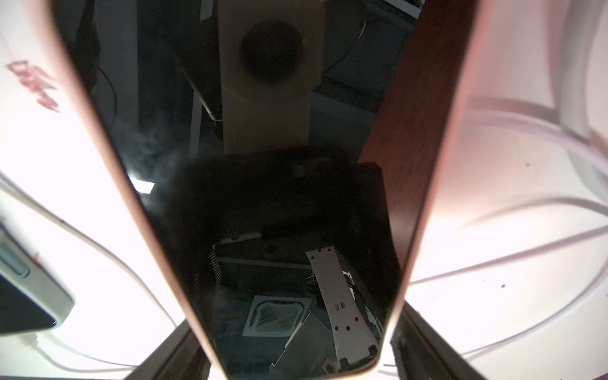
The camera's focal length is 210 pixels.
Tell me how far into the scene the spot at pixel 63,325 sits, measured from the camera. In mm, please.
139
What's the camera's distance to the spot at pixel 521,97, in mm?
84
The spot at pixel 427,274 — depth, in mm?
138
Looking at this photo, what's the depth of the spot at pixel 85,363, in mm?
166
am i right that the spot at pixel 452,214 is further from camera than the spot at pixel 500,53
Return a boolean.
true
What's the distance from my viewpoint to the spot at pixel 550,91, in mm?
83
